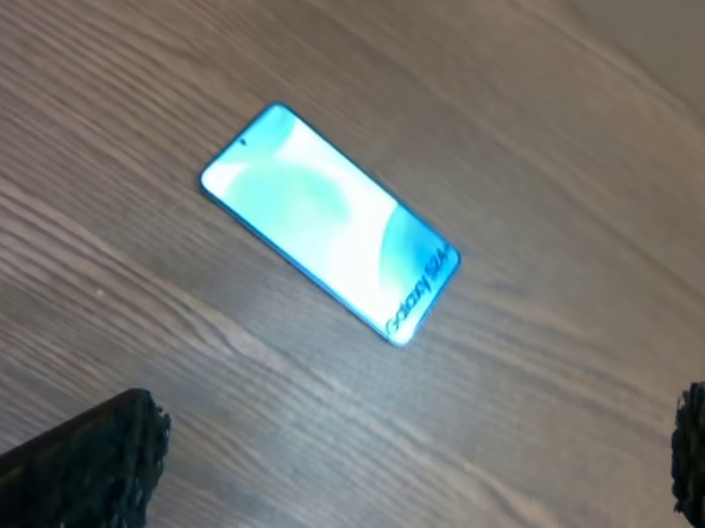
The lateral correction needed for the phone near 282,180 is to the left.
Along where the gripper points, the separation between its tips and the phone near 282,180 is 0.241 metres.
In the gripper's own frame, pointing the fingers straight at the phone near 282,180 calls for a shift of 0.089 metres left and 0.048 metres down.
